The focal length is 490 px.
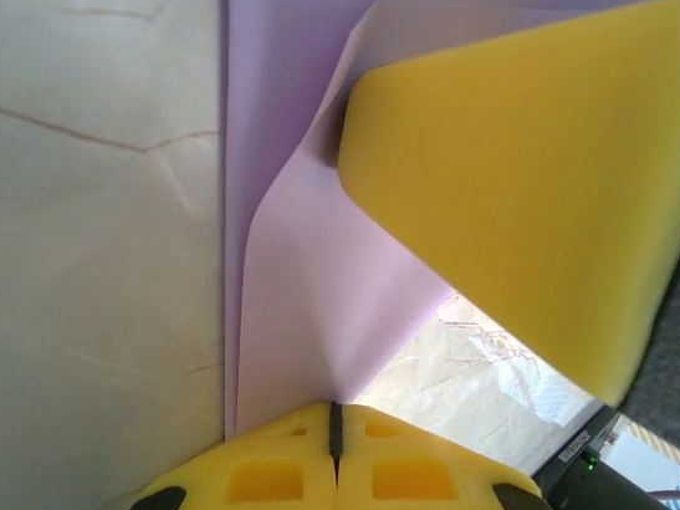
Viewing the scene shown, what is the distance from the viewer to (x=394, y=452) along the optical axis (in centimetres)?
7.2

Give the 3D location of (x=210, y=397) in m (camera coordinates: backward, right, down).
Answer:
(-0.070, -0.019, 0.021)

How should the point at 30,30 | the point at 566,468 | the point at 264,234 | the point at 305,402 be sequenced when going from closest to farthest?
the point at 30,30
the point at 264,234
the point at 305,402
the point at 566,468

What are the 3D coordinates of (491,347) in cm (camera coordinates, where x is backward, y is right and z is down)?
(-14.4, 4.4, 2.7)

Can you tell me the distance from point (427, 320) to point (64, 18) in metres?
0.086

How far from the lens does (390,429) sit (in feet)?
0.260

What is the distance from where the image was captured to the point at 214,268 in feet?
0.198

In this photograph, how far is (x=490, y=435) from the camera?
188 mm

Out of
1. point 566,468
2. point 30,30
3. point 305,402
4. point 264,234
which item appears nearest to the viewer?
point 30,30

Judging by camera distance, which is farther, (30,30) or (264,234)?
(264,234)

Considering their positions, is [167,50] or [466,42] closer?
[167,50]

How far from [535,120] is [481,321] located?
95mm

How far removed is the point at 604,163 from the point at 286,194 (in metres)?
0.037

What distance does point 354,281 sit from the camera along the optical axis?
8.1 centimetres

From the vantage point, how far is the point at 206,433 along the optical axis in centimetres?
7.3

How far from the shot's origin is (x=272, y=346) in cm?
7.5

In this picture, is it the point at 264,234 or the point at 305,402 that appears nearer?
the point at 264,234

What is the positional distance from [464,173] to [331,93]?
0.022m

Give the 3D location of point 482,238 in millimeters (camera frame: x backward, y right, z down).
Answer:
(-47, 14, -2)

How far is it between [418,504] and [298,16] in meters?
0.058

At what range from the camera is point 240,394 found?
0.245ft

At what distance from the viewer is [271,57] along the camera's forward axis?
2.06 inches

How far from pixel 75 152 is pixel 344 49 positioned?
33 mm
